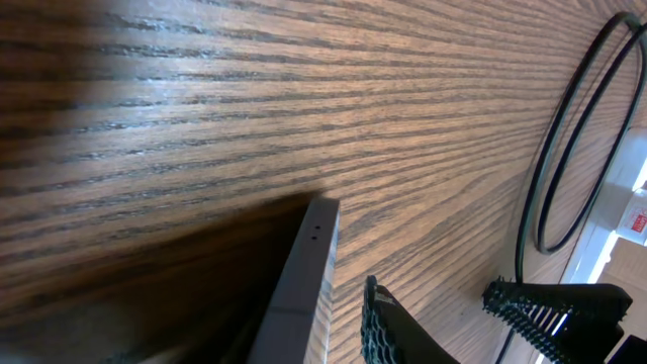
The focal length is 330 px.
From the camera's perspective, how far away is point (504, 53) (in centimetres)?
13.2

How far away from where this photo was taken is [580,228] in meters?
0.366

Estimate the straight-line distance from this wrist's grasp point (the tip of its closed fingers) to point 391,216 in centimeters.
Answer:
4.3

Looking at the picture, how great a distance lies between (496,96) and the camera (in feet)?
0.460

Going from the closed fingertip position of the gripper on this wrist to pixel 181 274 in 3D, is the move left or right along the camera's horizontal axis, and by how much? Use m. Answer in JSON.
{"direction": "left", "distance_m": 0.033}

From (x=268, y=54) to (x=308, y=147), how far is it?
0.085 ft

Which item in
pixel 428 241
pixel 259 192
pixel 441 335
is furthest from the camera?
pixel 441 335

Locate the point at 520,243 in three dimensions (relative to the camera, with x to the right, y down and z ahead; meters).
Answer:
(0.134, 0.041, 0.223)

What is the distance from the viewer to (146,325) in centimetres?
7.7

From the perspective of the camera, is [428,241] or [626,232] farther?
[626,232]

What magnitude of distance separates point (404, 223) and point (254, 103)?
82mm

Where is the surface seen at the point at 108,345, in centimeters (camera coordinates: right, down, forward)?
(-4.9, 3.6, 7.3)

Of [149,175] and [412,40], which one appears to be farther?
[412,40]

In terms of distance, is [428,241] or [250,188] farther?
[428,241]

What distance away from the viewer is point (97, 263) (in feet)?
0.214

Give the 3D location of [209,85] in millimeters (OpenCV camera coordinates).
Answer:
(-24, -20, 67)

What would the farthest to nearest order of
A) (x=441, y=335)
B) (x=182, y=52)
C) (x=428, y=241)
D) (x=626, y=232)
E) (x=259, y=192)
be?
(x=626, y=232)
(x=441, y=335)
(x=428, y=241)
(x=259, y=192)
(x=182, y=52)

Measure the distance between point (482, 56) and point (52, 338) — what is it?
15.0 cm

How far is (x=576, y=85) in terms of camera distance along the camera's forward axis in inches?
7.51

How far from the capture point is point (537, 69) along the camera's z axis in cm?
15.6

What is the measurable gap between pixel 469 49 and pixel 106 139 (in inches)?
4.53

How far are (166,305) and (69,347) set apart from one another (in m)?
0.019

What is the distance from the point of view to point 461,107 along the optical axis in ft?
0.416

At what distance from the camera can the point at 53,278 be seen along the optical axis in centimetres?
6.1

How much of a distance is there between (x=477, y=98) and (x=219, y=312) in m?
0.122

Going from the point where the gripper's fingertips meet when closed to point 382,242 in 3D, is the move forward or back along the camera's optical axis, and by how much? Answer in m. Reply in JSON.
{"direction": "forward", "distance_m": 0.031}

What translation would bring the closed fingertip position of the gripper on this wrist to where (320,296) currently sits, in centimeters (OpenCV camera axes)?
(0.0, -1.0, -2.7)
